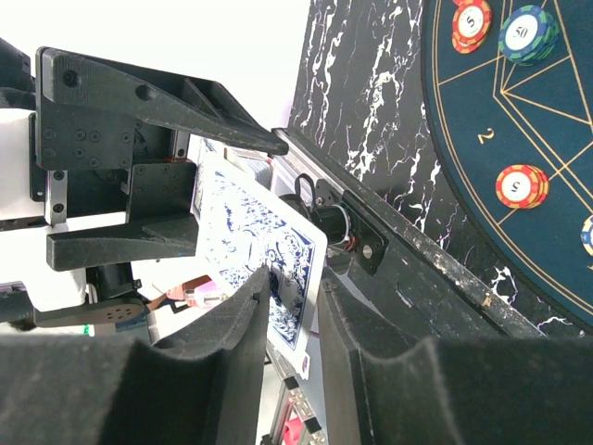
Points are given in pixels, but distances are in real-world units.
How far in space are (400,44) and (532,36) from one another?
0.610 feet

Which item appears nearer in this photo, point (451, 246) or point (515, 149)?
point (515, 149)

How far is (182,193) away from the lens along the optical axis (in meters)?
0.256

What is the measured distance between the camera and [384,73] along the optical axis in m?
0.488

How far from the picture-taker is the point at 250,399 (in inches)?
3.24

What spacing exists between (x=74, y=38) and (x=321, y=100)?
1.319 ft

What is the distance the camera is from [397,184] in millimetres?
489

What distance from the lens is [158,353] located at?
0.125 ft

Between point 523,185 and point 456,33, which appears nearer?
point 523,185

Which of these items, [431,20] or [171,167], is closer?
[171,167]

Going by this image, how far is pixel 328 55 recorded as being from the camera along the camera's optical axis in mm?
595

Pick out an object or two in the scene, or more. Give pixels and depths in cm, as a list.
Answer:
- card (250, 232): 15.6 cm

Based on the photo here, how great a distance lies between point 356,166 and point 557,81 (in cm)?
29.3

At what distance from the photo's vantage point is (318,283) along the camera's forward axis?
0.125 metres

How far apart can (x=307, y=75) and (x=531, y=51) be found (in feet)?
1.384

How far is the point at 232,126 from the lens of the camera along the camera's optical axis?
0.199 m

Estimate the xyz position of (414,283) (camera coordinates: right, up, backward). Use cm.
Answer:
(15.8, -7.6, -48.7)

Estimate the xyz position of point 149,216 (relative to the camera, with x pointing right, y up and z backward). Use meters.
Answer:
(-0.100, 0.007, -0.245)
